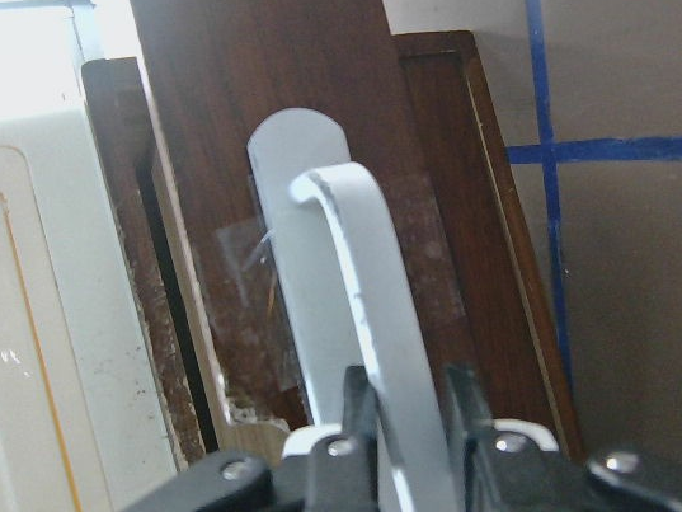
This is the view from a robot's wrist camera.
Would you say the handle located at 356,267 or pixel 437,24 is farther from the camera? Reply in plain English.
Out of the handle located at 356,267 and pixel 437,24, the one further from the camera is pixel 437,24.
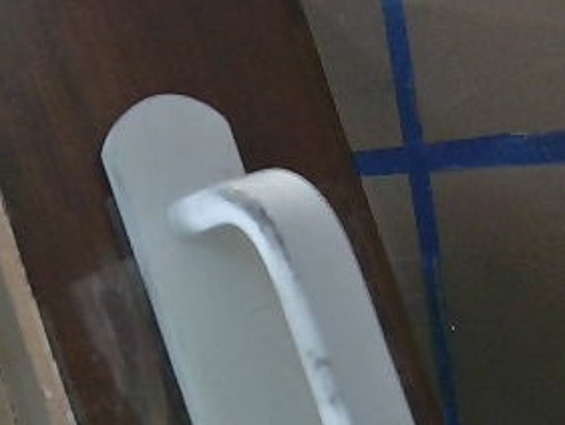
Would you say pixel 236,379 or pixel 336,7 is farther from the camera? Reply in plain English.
Out of pixel 236,379 and pixel 336,7, the one further from the camera is pixel 336,7.
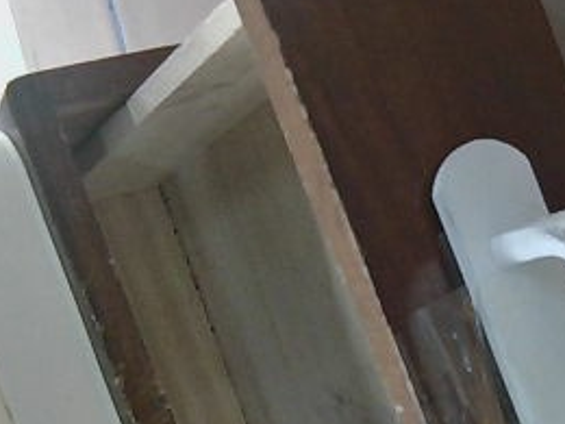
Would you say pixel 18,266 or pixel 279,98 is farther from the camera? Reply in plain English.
Out of pixel 18,266 and pixel 279,98, the one further from the camera is pixel 18,266.
